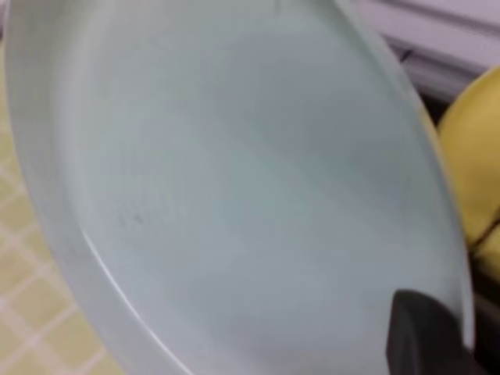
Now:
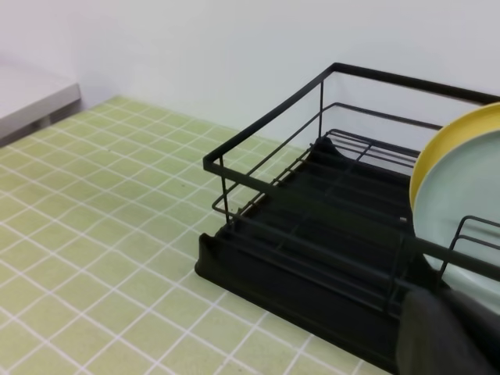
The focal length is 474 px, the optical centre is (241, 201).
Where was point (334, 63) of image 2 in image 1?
out of view
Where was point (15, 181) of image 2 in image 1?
out of view
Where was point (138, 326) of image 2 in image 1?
[65, 323]
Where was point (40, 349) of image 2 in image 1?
out of view
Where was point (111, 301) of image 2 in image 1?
[38, 285]
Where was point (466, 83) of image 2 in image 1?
out of view
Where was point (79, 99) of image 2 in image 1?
out of view
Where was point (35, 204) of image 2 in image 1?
out of view
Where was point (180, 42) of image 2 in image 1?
out of view
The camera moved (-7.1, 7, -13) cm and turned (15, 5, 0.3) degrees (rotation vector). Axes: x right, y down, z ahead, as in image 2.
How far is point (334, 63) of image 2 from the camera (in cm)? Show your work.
Match in image 1: out of view, so can't triangulate
Depth by eye ≈ 64.7 cm
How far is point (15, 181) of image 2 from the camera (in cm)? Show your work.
Match in image 1: out of view, so can't triangulate
Depth by eye ≈ 66.3 cm
